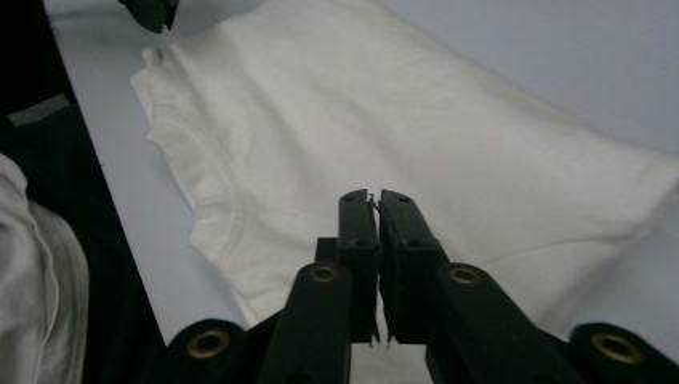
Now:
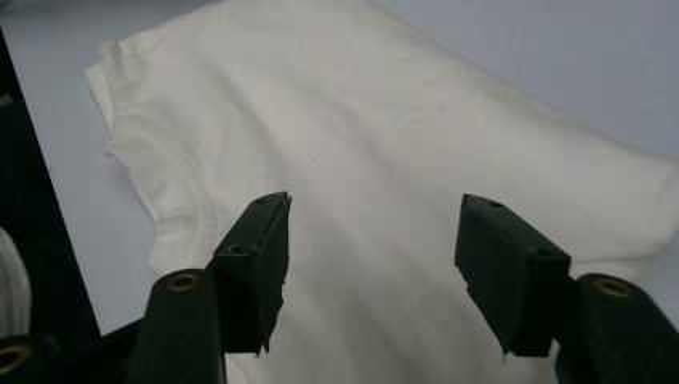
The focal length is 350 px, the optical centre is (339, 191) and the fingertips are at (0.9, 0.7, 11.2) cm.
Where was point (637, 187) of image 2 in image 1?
[620, 174]
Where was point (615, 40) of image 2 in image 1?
[615, 37]
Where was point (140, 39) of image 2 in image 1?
[177, 46]
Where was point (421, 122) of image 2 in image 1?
[428, 119]
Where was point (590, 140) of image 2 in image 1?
[579, 133]
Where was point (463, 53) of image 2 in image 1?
[469, 54]
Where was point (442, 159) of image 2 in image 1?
[446, 152]
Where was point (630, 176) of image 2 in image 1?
[613, 165]
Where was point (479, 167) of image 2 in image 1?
[479, 159]
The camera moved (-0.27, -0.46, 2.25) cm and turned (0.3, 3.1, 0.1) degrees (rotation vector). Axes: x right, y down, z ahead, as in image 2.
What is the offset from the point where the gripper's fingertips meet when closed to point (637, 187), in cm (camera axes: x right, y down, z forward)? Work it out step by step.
In image 1: (620, 174)
Lens distortion: small
With the camera's turn undone = (620, 174) rotated by (-0.3, -3.1, -0.1) degrees = (590, 176)
Disparity in x = 590 - 637 = -47 px
Pixels from centre = 590 - 339 = 251 px
Depth = (focal length * move right - pixels from centre * move ahead) / disparity = (350 * (-0.27) - 251 * 2.25) / (-47) = (-94.5 - 564.75) / (-47) = -659.25 / (-47) = 14.0 cm
Right of the camera ≈ 12.1 cm
Down from the camera ≈ -0.2 cm
Offset = (right, down, depth) - fingertips = (12.1, -0.2, 14.0) - (0.9, 0.7, 11.2) = (11.2, -0.9, 2.8) cm
Between the fingers? no
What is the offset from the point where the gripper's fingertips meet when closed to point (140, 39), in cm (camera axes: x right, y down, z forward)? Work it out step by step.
In image 1: (177, 46)
Lens distortion: small, but the parallax is too slight for a reliable depth
Estimated depth ≈ 24.4 cm
Right of the camera ≈ -14.0 cm
Down from the camera ≈ -10.8 cm
Offset = (right, down, depth) - fingertips = (-14.0, -10.8, 24.4) - (0.9, 0.7, 11.2) = (-14.9, -11.5, 13.2) cm
Between the fingers? no
